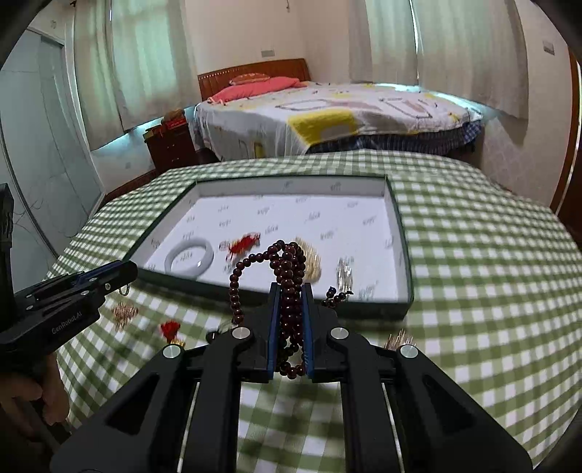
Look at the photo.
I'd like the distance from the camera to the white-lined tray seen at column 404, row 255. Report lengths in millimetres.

191 mm

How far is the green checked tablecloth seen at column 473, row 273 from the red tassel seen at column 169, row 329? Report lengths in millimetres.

329 mm

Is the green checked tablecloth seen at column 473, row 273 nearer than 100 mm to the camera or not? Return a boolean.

false

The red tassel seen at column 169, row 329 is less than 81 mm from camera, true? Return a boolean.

false

